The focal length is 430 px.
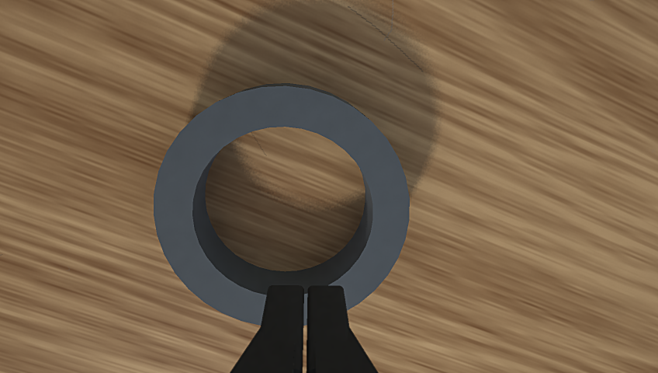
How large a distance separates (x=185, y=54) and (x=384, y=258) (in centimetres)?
12.3

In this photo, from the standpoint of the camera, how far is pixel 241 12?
0.180 meters

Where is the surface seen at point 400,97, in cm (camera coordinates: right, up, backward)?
(3.3, 4.0, -19.3)

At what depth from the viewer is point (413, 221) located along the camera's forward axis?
8.29 inches

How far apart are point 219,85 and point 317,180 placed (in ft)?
0.201

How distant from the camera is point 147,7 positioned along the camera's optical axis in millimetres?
177

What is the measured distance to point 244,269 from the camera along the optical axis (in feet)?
0.667

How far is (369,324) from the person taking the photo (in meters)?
0.226

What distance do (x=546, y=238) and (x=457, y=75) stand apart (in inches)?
3.80

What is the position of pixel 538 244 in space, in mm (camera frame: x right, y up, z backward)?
(107, -30, -218)

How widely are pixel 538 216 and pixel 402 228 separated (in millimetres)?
79

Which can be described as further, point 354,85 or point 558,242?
point 558,242

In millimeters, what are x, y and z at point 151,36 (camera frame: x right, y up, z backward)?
(-75, 63, -180)

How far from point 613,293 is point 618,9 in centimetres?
14.3

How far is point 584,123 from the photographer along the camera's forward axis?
202 millimetres

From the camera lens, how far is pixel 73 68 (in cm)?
18.2

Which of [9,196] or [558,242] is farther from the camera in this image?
[558,242]

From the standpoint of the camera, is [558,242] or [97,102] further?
[558,242]

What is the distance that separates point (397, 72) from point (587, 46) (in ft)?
0.284

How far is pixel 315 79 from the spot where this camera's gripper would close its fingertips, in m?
0.113

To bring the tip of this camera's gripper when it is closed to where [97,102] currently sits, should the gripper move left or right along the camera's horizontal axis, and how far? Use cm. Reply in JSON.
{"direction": "left", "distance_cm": 9.5}

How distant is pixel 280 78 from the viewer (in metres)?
0.188

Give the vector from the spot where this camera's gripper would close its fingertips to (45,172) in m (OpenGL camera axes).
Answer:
(-0.122, 0.040, -0.083)

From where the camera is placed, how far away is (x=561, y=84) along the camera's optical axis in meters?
0.196
